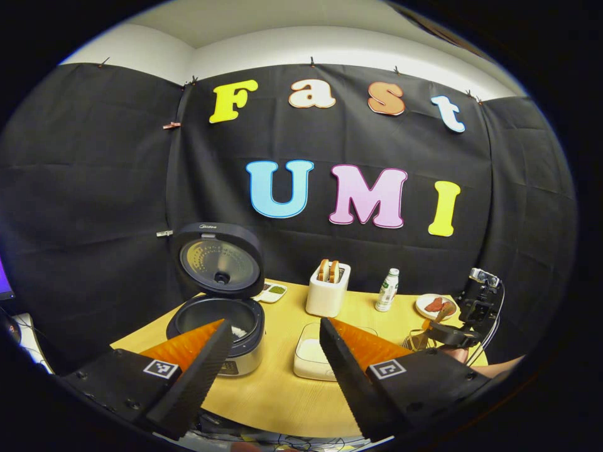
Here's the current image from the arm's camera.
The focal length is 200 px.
Order the point at x=306, y=106 and the white toaster at x=328, y=290 by distance to the camera: which is closest?
white toaster at x=328, y=290
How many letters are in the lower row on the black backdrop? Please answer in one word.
Three
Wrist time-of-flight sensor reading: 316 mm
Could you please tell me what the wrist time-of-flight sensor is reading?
It reads 316 mm.
Distance of the point at x=164, y=294 from the lens (centimeters)? Number only.
94.4
Which of the two, the rice cooker at x=253, y=353 or the small white bottle at x=387, y=290, is further from the camera?
small white bottle
Is it the point at x=190, y=130 or the point at x=141, y=172 that's farther from the camera?
point at x=190, y=130
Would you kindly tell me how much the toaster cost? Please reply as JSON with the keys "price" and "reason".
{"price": null, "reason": "The cost of the toaster can't be told from a photo."}
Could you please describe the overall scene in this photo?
A gripper with two orange-and-black fingers reaches toward a wooden table holding kitchen items and food. Behind the table hangs a black cloth backdrop decorated with large colourful letters. A dark mechanical device with cables is also visible on the right side.
